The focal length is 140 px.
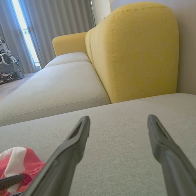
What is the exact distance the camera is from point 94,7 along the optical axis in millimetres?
2905

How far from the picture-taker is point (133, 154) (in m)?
0.247

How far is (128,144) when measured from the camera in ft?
0.896

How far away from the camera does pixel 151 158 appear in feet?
0.759

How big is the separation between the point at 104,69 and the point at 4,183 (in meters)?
0.569

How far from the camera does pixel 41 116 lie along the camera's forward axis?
644 mm

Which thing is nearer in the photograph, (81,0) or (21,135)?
(21,135)

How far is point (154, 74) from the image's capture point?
582mm

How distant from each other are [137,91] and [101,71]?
1.007 ft

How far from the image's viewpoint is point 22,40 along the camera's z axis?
3.520 m

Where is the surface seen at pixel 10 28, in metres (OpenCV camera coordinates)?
(-1.883, -1.507, 3.421)

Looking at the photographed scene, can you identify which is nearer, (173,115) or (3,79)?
(173,115)

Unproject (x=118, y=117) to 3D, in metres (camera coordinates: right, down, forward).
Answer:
(0.054, 0.051, 0.379)

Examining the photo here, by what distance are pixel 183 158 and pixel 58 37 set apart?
123.35 inches

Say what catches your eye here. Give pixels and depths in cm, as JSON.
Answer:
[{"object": "yellow backrest", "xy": [134, 51], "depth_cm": 54.6}]

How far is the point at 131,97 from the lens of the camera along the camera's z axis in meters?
0.618

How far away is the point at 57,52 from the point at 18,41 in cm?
122.1

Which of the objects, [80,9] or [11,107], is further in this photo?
[80,9]
